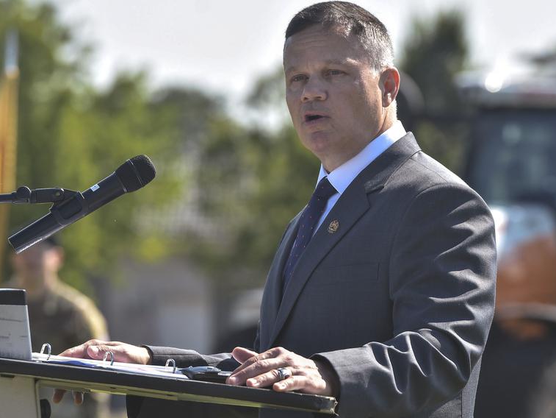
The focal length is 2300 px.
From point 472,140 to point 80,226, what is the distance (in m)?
17.7

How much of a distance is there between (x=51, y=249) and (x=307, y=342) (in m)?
9.37

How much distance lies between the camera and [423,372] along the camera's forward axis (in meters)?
4.69

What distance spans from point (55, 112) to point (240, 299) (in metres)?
19.6

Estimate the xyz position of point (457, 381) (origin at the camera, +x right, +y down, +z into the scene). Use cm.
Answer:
(38, 36, 483)

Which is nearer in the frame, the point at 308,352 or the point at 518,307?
the point at 308,352

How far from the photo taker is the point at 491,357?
15.3 m

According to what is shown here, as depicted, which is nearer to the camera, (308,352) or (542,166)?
(308,352)

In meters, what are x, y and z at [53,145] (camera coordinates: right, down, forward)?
(-3.17, -0.90, 32.61)

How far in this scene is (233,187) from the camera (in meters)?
44.2

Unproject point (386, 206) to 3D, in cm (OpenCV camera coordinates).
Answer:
(26, -1, 541)

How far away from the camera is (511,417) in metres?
14.8

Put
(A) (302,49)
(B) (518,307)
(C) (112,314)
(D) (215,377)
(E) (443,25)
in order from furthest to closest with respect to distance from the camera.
(C) (112,314) → (E) (443,25) → (B) (518,307) → (A) (302,49) → (D) (215,377)

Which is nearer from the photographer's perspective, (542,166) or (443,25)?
(542,166)

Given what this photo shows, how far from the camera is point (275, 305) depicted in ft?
19.0

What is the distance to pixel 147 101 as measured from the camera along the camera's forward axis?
127ft

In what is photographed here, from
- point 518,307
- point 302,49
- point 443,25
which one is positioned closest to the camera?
point 302,49

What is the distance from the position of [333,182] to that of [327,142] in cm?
16

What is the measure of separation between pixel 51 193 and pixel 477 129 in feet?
39.9

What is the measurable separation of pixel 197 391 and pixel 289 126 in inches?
1426

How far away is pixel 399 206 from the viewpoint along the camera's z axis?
535cm

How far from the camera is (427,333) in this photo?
4764mm

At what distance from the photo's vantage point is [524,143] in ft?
55.5
